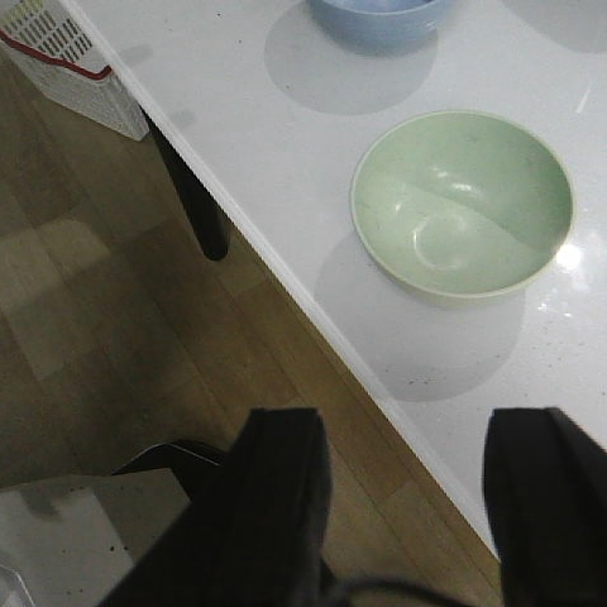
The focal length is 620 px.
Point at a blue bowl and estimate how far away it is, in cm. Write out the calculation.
Location: (366, 24)
Edges: (323, 25), (436, 25)
Apparent span = 436 - 323 = 113 px
True span: about 8.7 cm
Distance = focal length * true span / apparent span = 620 * 8.7 / 113 = 47.7 cm
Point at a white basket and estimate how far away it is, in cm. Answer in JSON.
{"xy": [68, 85], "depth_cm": 134.2}
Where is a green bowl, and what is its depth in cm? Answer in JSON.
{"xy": [462, 201], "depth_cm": 41.8}
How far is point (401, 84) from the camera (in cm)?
48.7
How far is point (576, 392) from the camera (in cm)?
37.8
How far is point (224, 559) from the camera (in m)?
0.074
